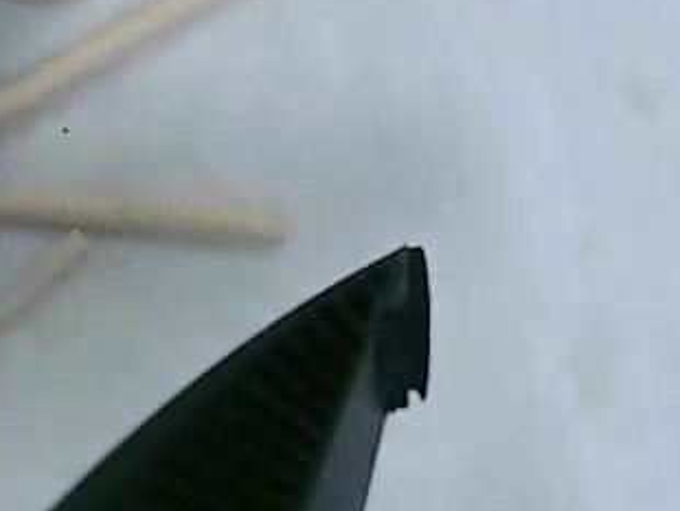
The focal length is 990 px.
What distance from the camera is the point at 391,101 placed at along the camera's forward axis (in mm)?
204

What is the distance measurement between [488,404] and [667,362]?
39mm

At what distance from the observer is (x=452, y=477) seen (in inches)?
8.15

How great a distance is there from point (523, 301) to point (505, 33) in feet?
0.185

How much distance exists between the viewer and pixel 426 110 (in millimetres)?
203

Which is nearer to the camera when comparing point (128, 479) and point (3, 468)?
point (128, 479)

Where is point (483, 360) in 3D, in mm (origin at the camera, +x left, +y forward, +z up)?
(-30, 206, -22)

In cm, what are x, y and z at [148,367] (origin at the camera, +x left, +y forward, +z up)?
(3.7, 20.8, -2.2)

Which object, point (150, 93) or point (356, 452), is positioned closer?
point (356, 452)

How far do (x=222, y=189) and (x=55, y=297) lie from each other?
3.8 centimetres

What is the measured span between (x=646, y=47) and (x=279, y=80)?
0.077m

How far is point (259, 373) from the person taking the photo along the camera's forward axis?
0.111 metres

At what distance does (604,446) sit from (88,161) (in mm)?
120

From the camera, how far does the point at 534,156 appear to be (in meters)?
0.203

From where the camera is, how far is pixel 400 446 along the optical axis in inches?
8.16

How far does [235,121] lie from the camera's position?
0.206 meters

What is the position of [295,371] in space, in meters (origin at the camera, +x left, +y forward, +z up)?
(0.005, 0.112, -0.013)

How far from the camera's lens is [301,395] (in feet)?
0.355

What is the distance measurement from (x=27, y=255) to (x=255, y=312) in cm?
4.6

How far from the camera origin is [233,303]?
0.207 m

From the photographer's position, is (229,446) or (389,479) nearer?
(229,446)
